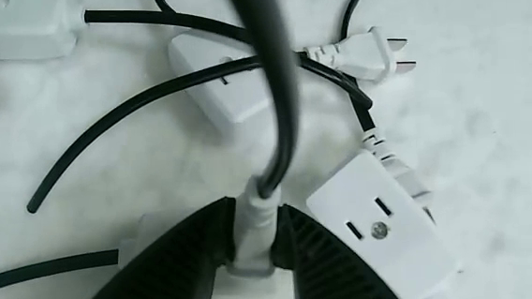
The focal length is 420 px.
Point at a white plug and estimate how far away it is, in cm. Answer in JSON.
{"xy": [361, 204], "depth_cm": 14.1}
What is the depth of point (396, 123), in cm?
18.3
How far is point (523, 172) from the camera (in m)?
0.18
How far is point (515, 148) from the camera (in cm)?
18.1
